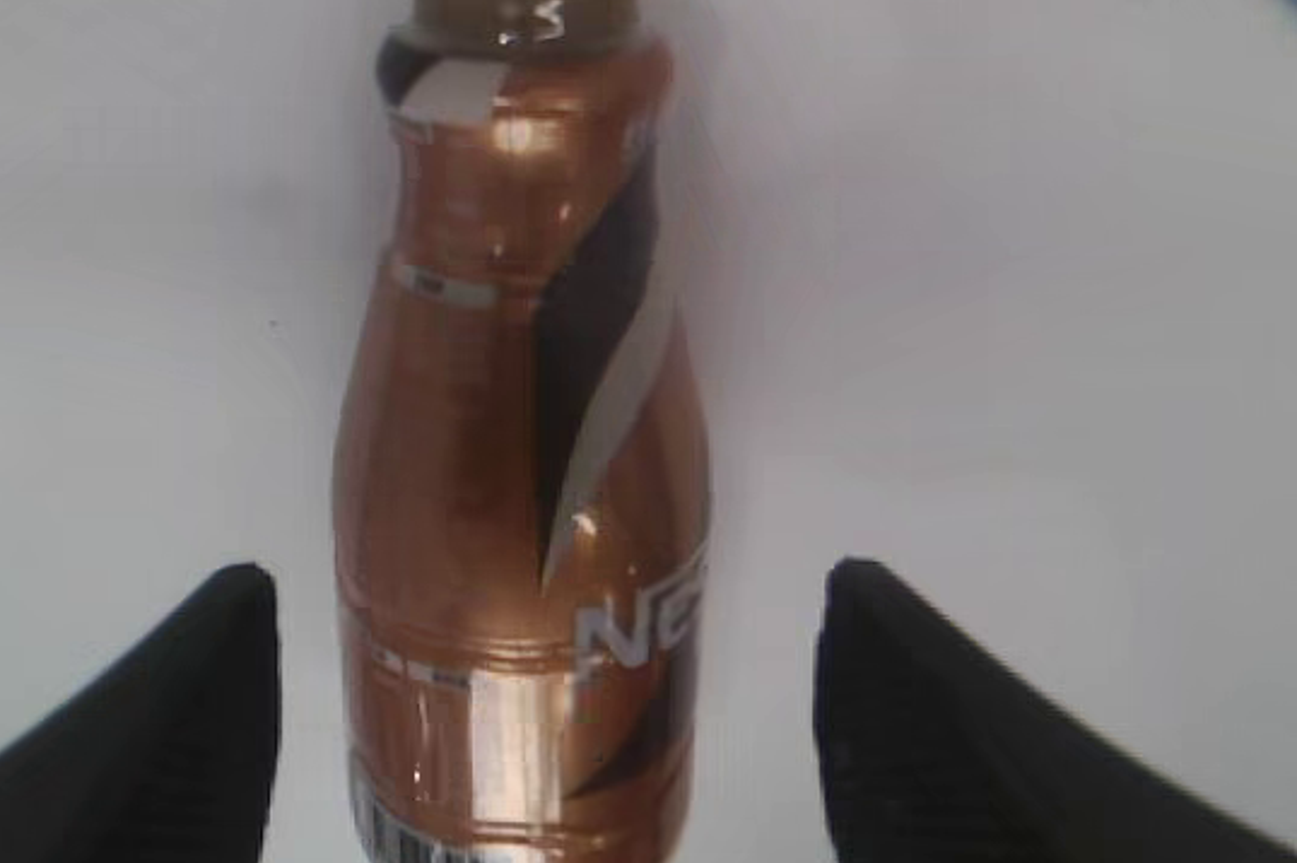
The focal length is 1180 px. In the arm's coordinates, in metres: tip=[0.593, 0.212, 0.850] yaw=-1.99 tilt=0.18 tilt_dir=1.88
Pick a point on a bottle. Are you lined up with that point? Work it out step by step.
Bottle: at (521, 437)
Spot straight below the gripper: (581, 470)
Error right in the image ≈ -0.007 m
Error up in the image ≈ 0.003 m
Image right, in the arm's axes = (cos(yaw), sin(yaw)) = (cos(-1.99), sin(-1.99)) = (-0.407, -0.913)
Image up, in the arm's axes = (-sin(yaw), cos(yaw)) = (0.913, -0.407)
Move = error right × image right + error up × image up = -0.007 × (-0.407, -0.913) + 0.003 × (0.913, -0.407) = (0.006, 0.005) m
Goal = tip + move = (0.593, 0.212) + (0.006, 0.005) = (0.599, 0.217) m
Length of the move = √(0.006² + 0.005²) = 0.008 m
Lined up (within 0.02 m)? 0.008 < 0.02, so yes
